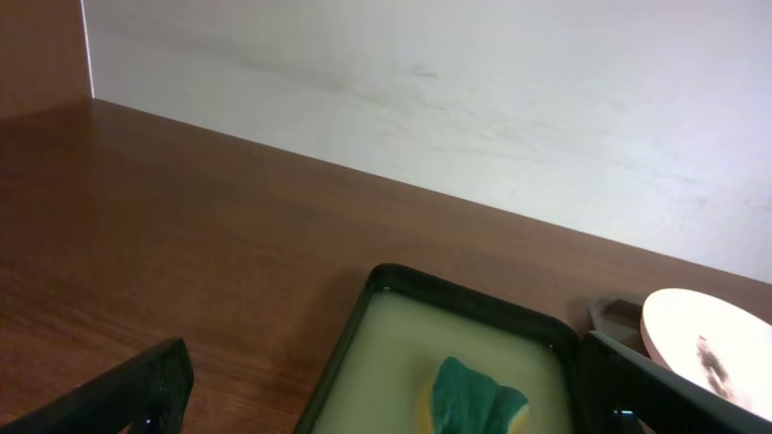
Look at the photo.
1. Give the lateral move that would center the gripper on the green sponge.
right: 57mm
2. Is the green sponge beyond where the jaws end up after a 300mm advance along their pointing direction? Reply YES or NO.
NO
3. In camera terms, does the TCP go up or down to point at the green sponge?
down
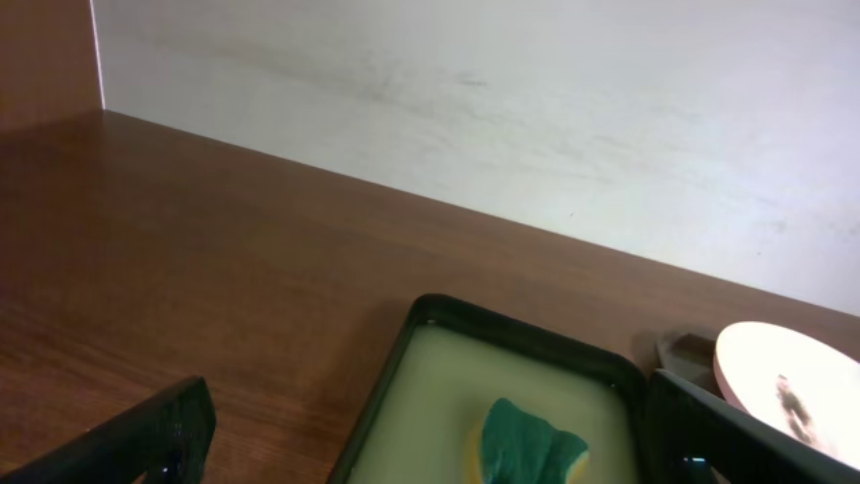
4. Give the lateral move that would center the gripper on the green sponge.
right: 56mm
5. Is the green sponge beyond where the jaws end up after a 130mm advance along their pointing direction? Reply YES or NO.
NO
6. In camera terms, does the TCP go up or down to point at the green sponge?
down
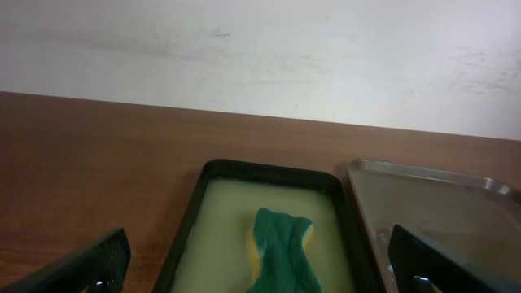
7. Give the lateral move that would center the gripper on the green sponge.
right: 19mm
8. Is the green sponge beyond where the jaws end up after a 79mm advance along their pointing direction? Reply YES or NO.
YES
